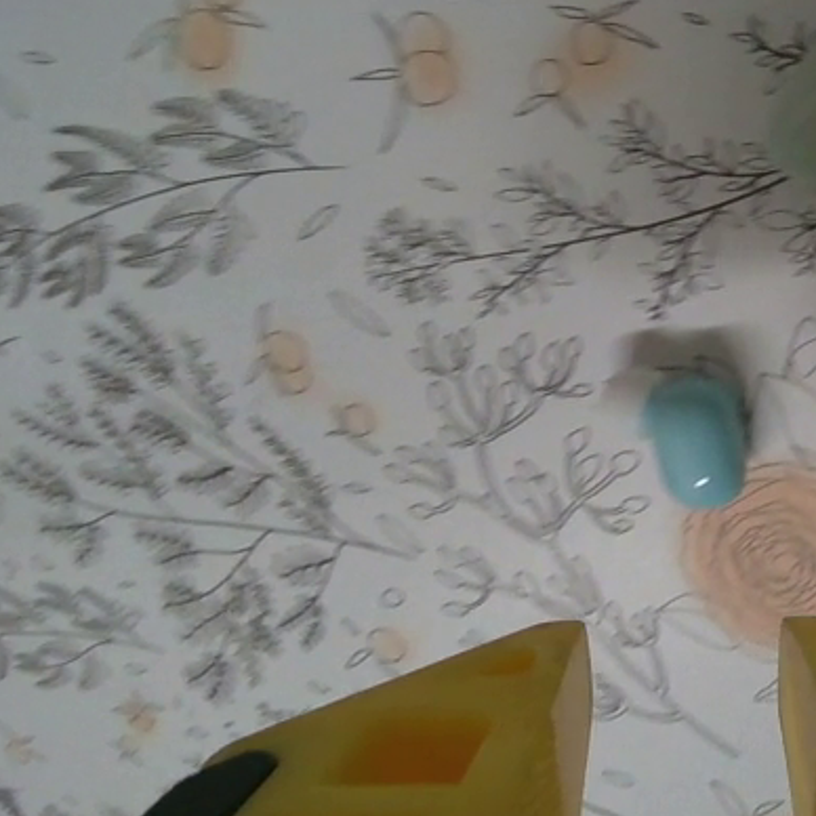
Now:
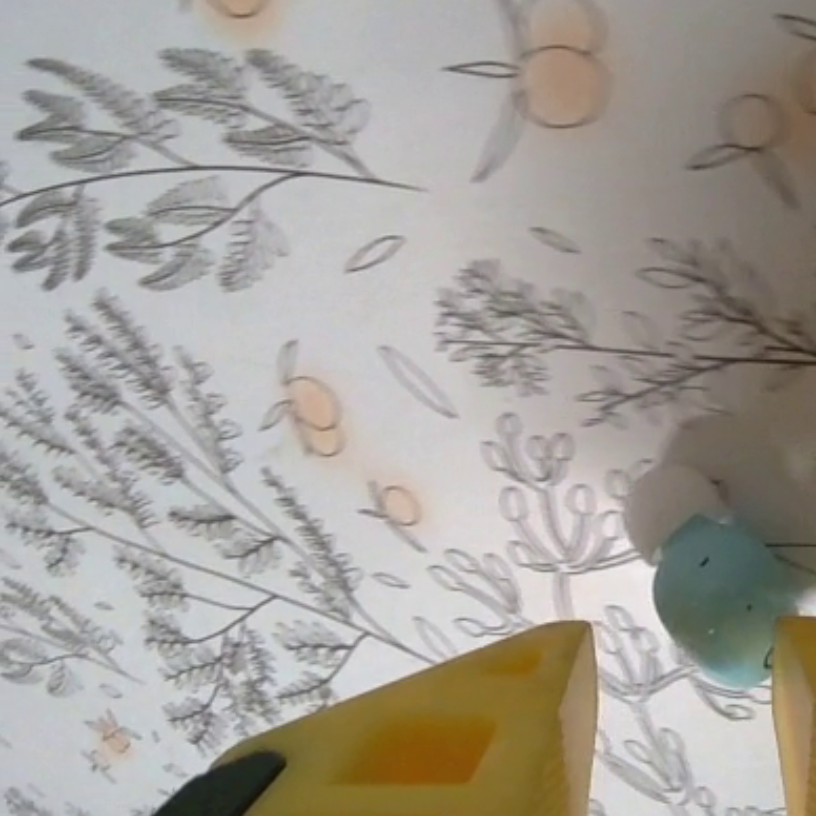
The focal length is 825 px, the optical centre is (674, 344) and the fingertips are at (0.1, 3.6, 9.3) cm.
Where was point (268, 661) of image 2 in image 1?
[268, 594]
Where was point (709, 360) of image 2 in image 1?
[552, 247]
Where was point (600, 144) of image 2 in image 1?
[458, 110]
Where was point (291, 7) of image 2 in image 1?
[244, 56]
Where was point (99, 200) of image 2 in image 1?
[112, 225]
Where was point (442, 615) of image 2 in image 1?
[398, 507]
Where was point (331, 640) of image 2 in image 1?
[316, 557]
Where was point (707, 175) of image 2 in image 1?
[528, 118]
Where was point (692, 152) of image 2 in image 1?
[516, 104]
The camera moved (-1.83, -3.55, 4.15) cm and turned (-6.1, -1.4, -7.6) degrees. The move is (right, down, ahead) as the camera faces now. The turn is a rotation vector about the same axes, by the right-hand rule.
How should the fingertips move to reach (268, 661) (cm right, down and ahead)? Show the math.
In image 1: (268, 594)
Lens distortion: small
Corrected for the turn = (268, 594) rotated by (6.1, 1.4, 7.6) degrees = (279, 447)
Shift in y = 447 - 661 = -214 px
Pixels from centre = 447 - 344 = 103 px
Depth = (focal length * move down - pixels from centre * move ahead) / shift = (825 * (-3.55) - 103 * 4.15) / (-214) = (-2928.75 - 427.45) / (-214) = -3356.2 / (-214) = 15.7 cm
Right of the camera = (x - centre x) * depth / focal length = (268 - 674) * 15.7 / 825 = -7.7 cm
Down from the camera = (y - centre y) * depth / focal length = (661 - 344) * 15.7 / 825 = 6.0 cm
Offset = (right, down, depth) - fingertips = (-7.7, 6.0, 15.7) - (0.1, 3.6, 9.3) = (-7.8, 2.4, 6.4) cm
Is that point where the fingertips would close? no
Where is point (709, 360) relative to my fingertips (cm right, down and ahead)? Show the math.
In image 1: (552, 247)
Lens distortion: small
Corrected for the turn = (552, 247) rotated by (6.1, 1.4, 7.6) degrees = (590, 143)
Shift in y = 143 - 360 = -217 px
Pixels from centre = 143 - 344 = -201 px
Depth = (focal length * move down - pixels from centre * move ahead) / shift = (825 * (-3.55) - (-201) * 4.15) / (-217) = (-2928.75 - (-834.15)) / (-217) = -2094.6 / (-217) = 9.7 cm
Right of the camera = (x - centre x) * depth / focal length = (709 - 674) * 9.7 / 825 = 0.4 cm
Down from the camera = (y - centre y) * depth / focal length = (360 - 344) * 9.7 / 825 = 0.2 cm
Offset = (right, down, depth) - fingertips = (0.4, 0.2, 9.7) - (0.1, 3.6, 9.3) = (0.3, -3.4, 0.4) cm
Is that point where the fingertips would close? no
